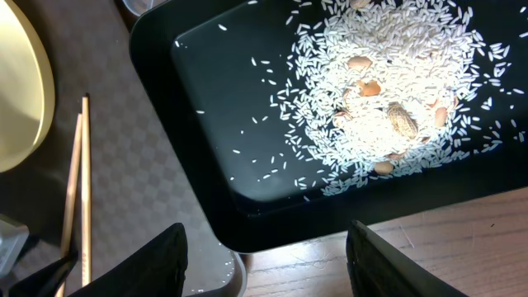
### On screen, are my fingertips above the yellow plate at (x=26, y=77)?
No.

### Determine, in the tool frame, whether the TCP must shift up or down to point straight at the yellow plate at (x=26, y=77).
Up.

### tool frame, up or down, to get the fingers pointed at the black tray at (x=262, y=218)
Down.

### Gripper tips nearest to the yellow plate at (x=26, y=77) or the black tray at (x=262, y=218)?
The black tray.

